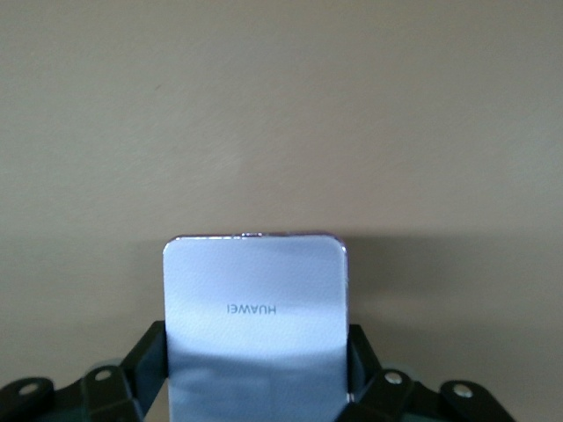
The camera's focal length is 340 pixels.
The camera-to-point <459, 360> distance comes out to 17.7 cm.
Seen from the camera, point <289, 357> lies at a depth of 12.9 cm.
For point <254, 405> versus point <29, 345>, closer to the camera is point <254, 405>.
